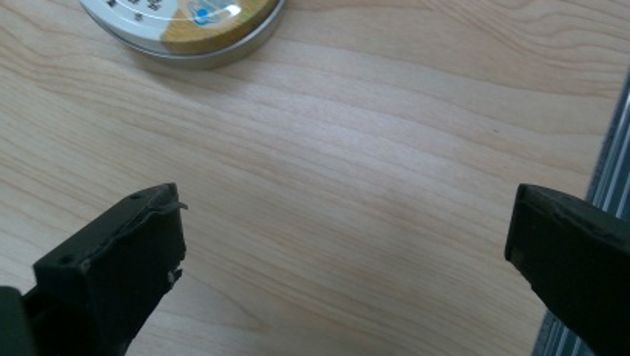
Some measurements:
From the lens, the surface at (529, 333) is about 12.9 centimetres away.
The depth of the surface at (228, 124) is 11.9 centimetres.
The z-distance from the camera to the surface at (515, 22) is 13.2 centimetres.
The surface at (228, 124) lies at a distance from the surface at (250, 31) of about 3.2 centimetres.
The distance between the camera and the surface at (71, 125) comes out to 11.3 centimetres.
